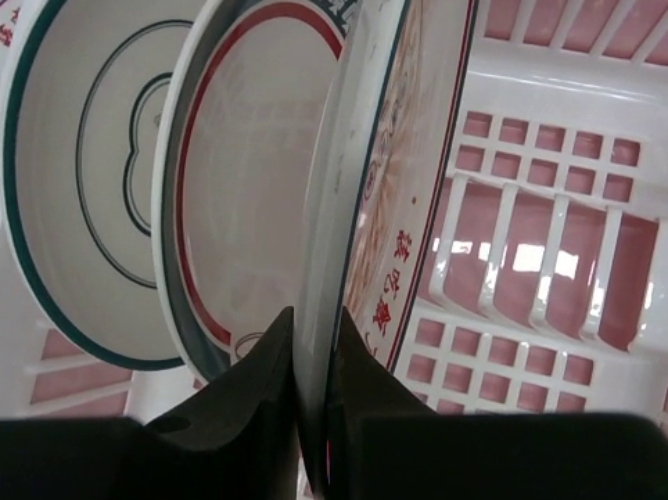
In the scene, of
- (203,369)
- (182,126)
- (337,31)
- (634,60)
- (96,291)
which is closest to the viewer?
(182,126)

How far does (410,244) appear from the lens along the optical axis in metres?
0.21

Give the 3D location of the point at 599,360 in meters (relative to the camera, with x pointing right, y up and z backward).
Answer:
(0.138, -0.057, -0.282)

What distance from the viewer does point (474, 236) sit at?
0.30m

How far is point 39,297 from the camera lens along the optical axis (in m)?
0.17

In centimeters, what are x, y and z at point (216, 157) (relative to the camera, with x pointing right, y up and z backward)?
(-3.9, 3.1, -18.3)

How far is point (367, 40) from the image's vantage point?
0.10m

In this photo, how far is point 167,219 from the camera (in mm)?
154

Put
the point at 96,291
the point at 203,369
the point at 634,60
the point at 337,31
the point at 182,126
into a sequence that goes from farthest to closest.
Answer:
1. the point at 634,60
2. the point at 337,31
3. the point at 96,291
4. the point at 203,369
5. the point at 182,126

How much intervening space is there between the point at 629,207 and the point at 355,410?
0.857 ft

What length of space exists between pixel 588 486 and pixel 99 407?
0.970 ft

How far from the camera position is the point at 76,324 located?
7.47 inches

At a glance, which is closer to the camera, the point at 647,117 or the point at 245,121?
the point at 245,121

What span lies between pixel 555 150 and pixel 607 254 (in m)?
0.07

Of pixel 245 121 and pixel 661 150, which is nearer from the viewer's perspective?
pixel 245 121

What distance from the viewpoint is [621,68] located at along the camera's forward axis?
27.7cm

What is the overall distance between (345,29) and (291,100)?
0.160 ft

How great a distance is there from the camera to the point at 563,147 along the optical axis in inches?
11.61

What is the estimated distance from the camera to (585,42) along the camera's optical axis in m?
0.27

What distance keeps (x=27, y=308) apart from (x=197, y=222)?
0.10 m

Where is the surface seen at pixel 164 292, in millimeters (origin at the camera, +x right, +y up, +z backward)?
(-48, -12, -154)

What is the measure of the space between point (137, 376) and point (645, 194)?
0.29 meters

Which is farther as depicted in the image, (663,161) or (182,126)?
(663,161)
